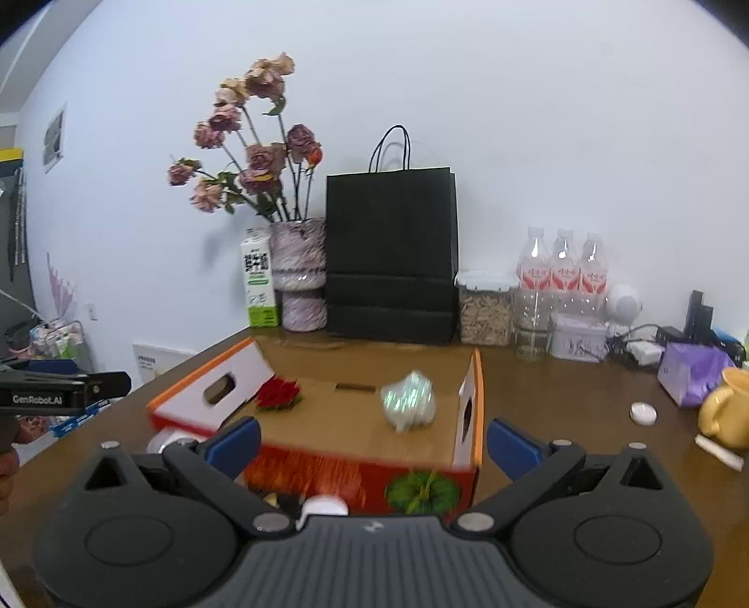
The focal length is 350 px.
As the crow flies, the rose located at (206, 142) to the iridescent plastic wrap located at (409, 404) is 65.4 cm.
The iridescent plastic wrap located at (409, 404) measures 5.7 cm across.
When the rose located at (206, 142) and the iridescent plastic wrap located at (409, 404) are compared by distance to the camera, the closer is the iridescent plastic wrap.
